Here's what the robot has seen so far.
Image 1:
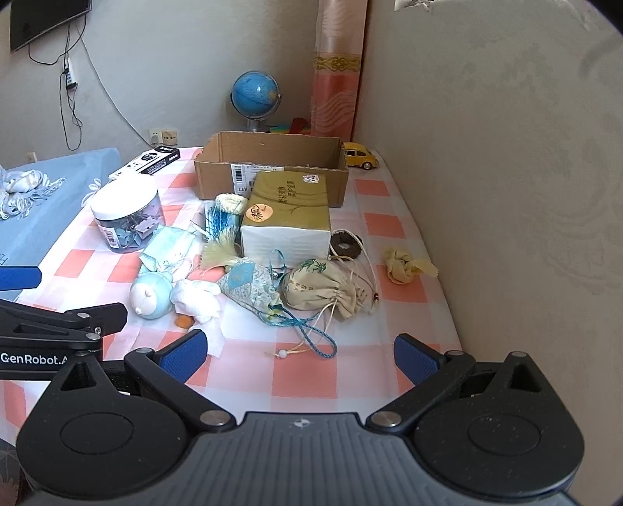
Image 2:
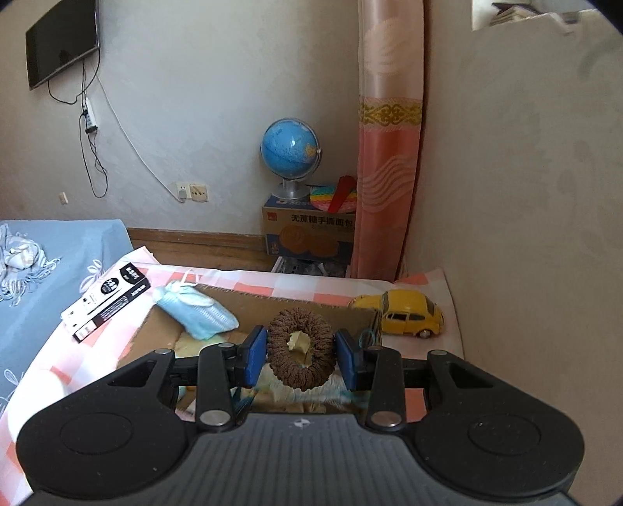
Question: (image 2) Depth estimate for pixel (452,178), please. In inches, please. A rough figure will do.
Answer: 16 inches

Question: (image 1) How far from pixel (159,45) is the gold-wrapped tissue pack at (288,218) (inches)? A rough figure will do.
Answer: 53 inches

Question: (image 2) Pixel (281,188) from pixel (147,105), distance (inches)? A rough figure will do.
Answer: 30 inches

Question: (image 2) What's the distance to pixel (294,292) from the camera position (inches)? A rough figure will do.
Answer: 15 inches

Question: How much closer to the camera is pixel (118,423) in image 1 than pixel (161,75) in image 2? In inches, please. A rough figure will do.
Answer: 35 inches

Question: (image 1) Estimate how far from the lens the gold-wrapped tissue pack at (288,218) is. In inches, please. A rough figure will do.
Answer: 12 inches

